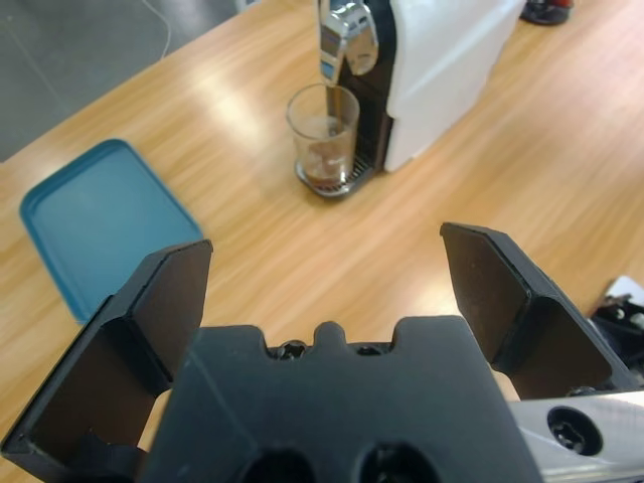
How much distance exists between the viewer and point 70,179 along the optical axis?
41.4 cm

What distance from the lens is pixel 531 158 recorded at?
398 millimetres

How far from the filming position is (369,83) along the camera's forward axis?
10.98 inches

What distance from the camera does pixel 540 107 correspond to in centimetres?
42.7

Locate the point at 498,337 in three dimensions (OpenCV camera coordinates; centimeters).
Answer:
(4.8, 2.2, 8.4)

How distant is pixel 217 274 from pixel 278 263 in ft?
0.243

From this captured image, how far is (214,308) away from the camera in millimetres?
348

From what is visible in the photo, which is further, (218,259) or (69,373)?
(218,259)

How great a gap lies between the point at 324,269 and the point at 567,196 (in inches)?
12.70

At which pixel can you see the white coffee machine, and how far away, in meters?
(443, 61), 0.278 meters

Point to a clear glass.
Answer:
[322, 132]

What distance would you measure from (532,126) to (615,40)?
273 mm

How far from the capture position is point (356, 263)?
14.15 inches

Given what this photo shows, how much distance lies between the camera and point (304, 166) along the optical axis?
13.71 inches

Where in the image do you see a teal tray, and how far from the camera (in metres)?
(97,221), 0.390 metres

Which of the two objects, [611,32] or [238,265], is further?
[611,32]

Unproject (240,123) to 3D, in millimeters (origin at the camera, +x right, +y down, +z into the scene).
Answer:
(-128, -202, 438)

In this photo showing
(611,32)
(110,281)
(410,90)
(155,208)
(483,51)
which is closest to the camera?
(410,90)

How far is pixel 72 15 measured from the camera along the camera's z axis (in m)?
1.772

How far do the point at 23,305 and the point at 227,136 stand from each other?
13.20 inches
